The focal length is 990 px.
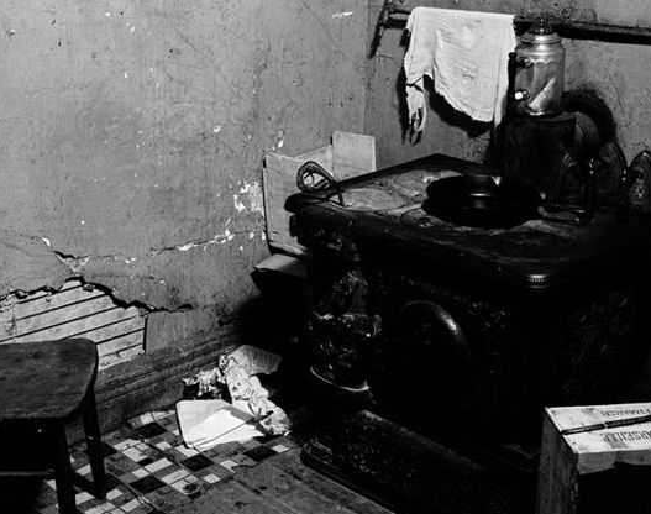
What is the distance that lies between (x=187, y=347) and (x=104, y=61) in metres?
1.19

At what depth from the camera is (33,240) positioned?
11.1 feet

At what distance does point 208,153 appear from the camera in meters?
3.85

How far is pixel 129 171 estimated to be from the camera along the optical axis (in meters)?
3.61

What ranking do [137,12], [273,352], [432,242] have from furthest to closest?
[273,352], [137,12], [432,242]

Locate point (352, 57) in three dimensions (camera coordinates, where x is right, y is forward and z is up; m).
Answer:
(0.12, 4.23, 0.85)

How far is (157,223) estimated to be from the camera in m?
3.75

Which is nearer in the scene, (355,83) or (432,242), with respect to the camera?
(432,242)

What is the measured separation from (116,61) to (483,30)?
53.3 inches

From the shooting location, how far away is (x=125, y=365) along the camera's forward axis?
12.5ft

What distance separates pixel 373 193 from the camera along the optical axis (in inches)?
134

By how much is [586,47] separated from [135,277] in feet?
6.03

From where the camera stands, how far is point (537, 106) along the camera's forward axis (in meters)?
3.44

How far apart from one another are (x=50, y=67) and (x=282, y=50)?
1031mm

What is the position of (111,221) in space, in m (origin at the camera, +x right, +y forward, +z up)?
(-0.78, 3.60, 0.13)

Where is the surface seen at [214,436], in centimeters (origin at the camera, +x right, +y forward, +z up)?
(-41, 369, -67)

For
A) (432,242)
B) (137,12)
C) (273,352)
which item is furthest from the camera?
(273,352)

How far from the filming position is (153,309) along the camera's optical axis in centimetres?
384

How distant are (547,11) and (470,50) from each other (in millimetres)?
334

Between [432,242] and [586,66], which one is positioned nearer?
[432,242]

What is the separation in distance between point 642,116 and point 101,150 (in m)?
1.88

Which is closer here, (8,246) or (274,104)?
(8,246)

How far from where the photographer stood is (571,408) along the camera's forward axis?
2.75 metres
